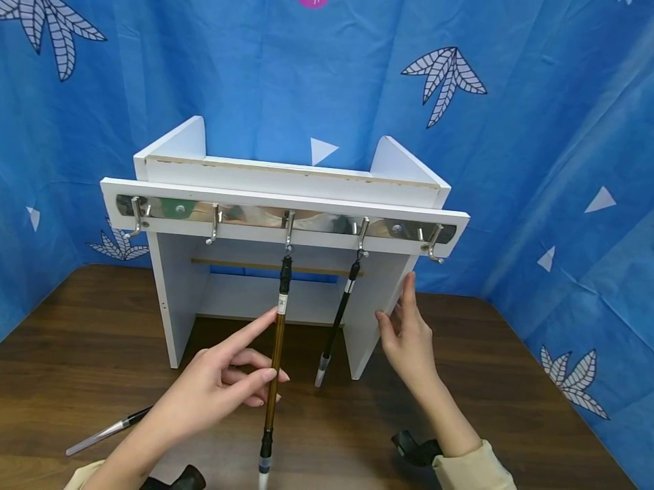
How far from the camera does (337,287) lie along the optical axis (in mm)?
724

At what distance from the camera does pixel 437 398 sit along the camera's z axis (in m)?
0.394

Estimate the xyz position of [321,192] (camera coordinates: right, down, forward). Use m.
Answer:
(-0.006, -0.059, 0.322)

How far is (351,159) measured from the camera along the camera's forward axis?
23.09 inches

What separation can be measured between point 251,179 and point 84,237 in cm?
55.6

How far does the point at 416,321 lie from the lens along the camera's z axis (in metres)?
0.415

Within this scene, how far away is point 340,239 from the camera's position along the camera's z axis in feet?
1.171

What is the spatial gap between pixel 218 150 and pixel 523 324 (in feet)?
2.428

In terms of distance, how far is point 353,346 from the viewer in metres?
0.612

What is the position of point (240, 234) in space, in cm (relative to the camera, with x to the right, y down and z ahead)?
(-9.8, -1.3, 34.7)

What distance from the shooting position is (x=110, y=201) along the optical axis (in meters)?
0.294

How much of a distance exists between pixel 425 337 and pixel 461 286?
0.455m

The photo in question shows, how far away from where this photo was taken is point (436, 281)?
2.592 ft

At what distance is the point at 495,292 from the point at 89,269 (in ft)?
3.226

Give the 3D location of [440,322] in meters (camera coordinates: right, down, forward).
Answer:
(0.246, 0.190, 0.725)

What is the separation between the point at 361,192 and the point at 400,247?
0.105 m

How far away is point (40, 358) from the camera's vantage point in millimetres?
467
